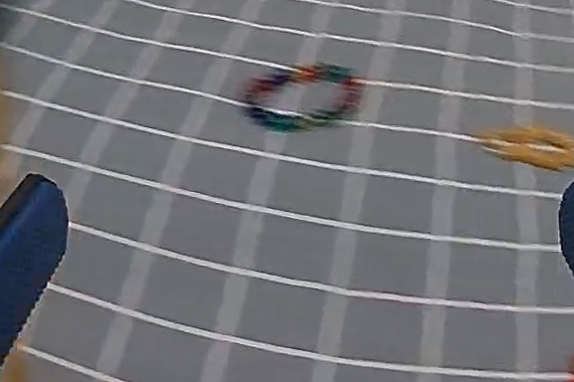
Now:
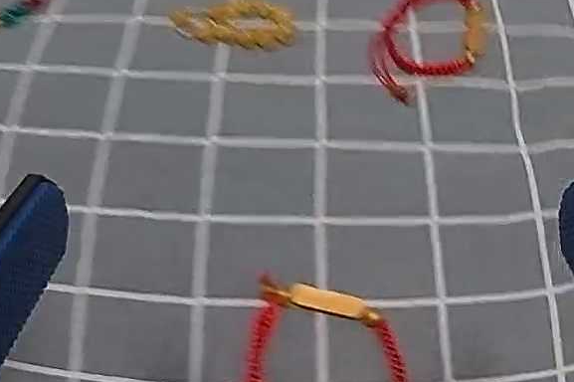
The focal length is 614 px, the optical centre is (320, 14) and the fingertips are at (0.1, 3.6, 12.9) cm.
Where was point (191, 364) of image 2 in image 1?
out of view
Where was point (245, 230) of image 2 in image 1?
[561, 319]
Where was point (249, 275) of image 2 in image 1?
[563, 354]
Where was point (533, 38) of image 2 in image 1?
out of view
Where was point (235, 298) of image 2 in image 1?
[551, 373]
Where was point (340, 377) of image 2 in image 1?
out of view
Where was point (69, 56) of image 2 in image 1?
[392, 162]
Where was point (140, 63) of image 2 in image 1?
[463, 175]
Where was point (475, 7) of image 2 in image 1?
out of view
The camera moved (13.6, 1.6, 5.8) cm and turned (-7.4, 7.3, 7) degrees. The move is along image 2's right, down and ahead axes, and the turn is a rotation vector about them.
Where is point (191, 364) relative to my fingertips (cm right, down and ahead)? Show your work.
Same point in image 1: out of view, so can't triangulate
Depth by eye ≈ 20.8 cm
Right of the camera ≈ -5.0 cm
Down from the camera ≈ 13.7 cm
From the fingertips = (right, down, depth) - fingertips = (-5.0, 13.7, 20.8) - (0.1, 3.6, 12.9) = (-5.1, 10.1, 7.9) cm
Would the fingertips close on that exact spot? no
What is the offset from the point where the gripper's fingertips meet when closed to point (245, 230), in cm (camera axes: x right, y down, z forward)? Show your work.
Same point in image 1: (561, 319)
Lens distortion: too large to triangulate
Depth by eye ≈ 24.8 cm
Right of the camera ≈ -3.2 cm
Down from the camera ≈ 9.2 cm
From the fingertips = (right, down, depth) - fingertips = (-3.2, 9.2, 24.8) - (0.1, 3.6, 12.9) = (-3.3, 5.6, 11.9) cm
Would the fingertips close on that exact spot? no
